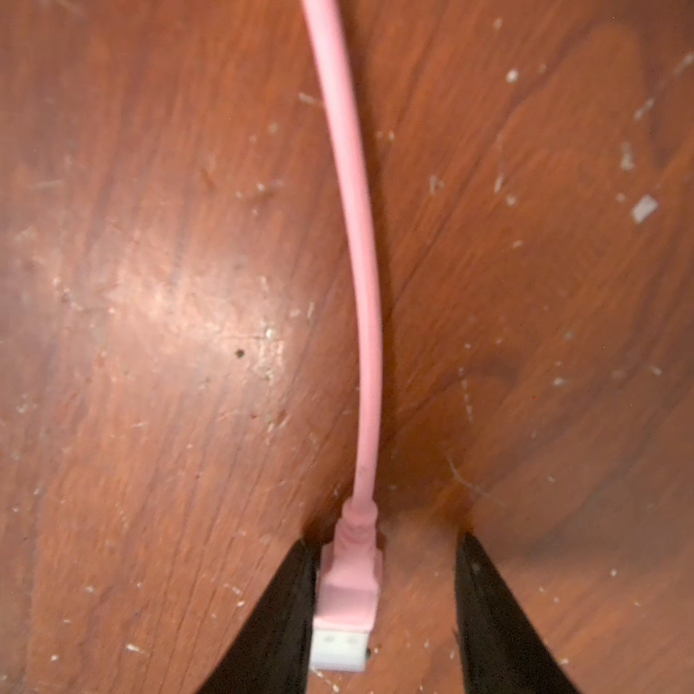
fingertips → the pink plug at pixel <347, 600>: 1.1 centimeters
